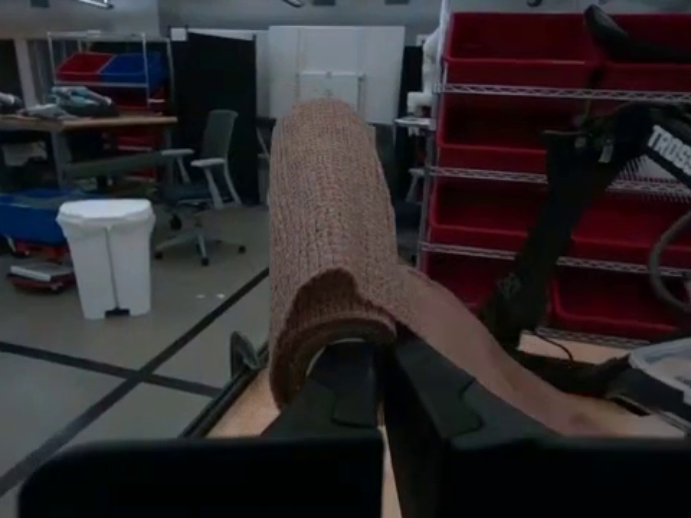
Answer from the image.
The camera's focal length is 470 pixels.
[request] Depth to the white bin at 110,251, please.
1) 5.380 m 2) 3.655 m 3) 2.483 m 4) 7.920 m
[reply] 3
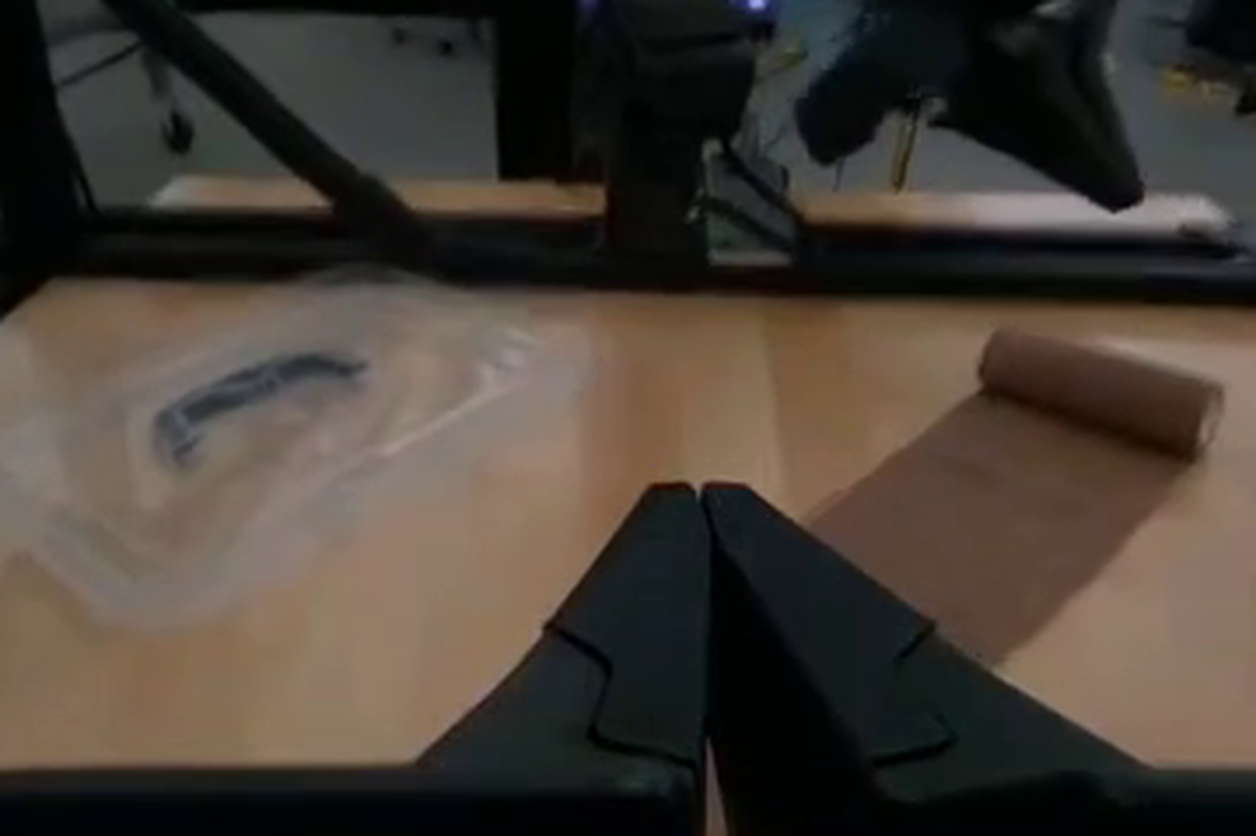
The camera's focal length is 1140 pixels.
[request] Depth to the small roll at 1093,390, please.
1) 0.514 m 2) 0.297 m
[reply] 1
